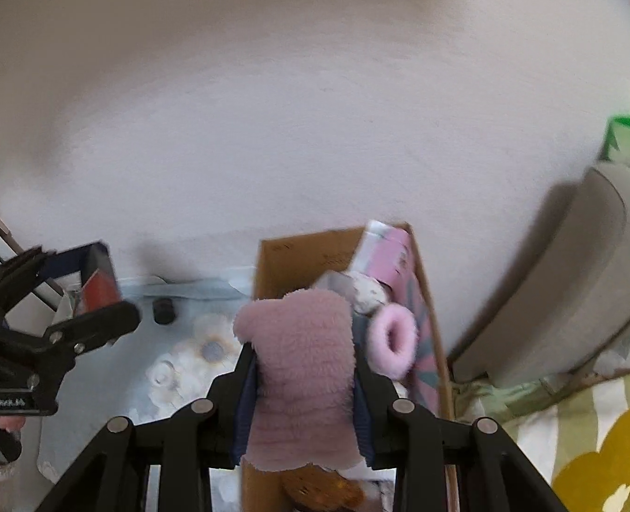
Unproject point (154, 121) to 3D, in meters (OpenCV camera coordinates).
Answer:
(-0.167, -0.146, 0.246)

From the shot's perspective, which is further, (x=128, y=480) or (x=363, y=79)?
(x=363, y=79)

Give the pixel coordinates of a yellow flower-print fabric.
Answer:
[604,465]

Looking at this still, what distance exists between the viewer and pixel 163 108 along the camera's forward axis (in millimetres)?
236

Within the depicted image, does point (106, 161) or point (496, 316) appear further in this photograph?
point (496, 316)

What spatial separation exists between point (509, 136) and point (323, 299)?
1.004ft

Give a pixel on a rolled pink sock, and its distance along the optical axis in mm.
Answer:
(394, 343), 267 mm

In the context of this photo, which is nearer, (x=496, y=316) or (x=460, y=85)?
(x=460, y=85)

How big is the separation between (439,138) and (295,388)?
0.279m

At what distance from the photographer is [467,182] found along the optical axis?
0.989 ft

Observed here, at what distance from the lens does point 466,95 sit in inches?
9.13

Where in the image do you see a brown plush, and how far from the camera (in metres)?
(324,488), 0.198 metres

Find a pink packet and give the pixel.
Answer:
[387, 255]

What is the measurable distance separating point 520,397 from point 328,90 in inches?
24.24

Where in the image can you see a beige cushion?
[580, 287]

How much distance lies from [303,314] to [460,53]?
0.927ft

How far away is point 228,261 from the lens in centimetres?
39.8

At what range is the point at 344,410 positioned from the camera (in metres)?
0.097

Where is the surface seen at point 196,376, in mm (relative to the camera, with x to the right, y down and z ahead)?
(-158, 160, 336)

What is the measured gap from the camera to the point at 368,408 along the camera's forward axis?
0.079 meters

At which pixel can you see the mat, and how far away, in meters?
[189,362], 0.351 meters

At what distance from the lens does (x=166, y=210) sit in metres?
0.331

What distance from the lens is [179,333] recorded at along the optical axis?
38.2 centimetres
